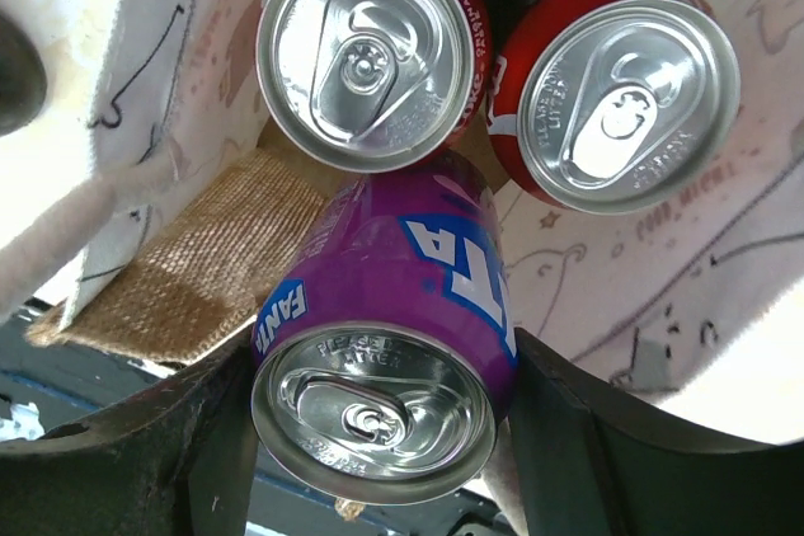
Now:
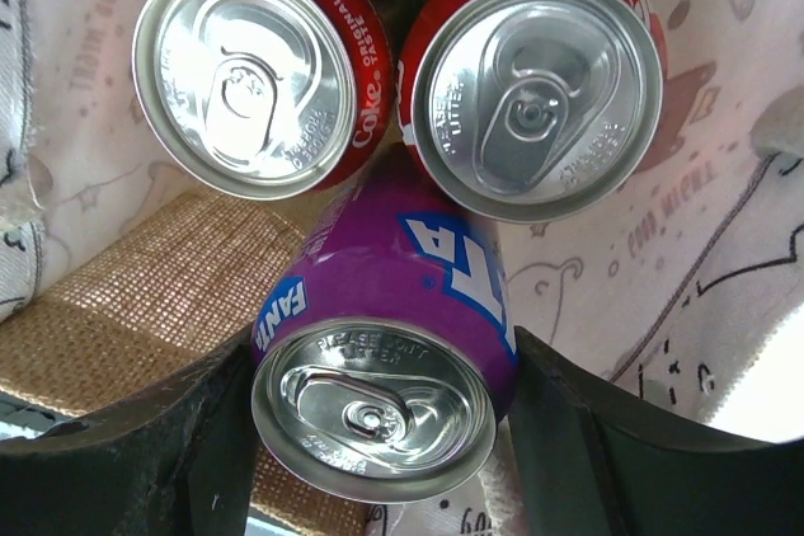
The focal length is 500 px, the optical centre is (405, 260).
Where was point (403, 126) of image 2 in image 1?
[494, 116]
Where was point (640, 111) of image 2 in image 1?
[712, 124]
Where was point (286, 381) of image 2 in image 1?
moved
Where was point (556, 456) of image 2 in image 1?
on the gripper
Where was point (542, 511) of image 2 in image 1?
on the gripper
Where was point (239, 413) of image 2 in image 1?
on the gripper
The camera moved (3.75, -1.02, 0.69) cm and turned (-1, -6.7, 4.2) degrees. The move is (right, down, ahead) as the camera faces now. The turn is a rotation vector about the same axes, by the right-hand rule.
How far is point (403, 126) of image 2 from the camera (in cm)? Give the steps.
Same point in image 1: (494, 116)
Lens distortion: small
Corrected for the turn = (494, 116) rotated by (1, 6.7, -4.2) degrees = (545, 94)
Shift in x = 545 - 403 = 142 px
Pixels from centre = 545 - 405 = 140 px
Depth = (focal length * move right - pixels from centre * move ahead) / shift = (500 * 3.75 - 140 * 0.69) / 142 = (1875 - 96.6) / 142 = 1778.4 / 142 = 12.5 cm
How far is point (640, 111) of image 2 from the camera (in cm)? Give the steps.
Same point in image 1: (712, 124)
Lens distortion: small
Corrected for the turn = (712, 124) rotated by (1, 6.7, -4.2) degrees = (789, 76)
Shift in x = 789 - 640 = 149 px
Pixels from centre = 789 - 405 = 384 px
Depth = (focal length * move right - pixels from centre * move ahead) / shift = (500 * 3.75 - 384 * 0.69) / 149 = (1875 - 264.96) / 149 = 1610.04 / 149 = 10.8 cm
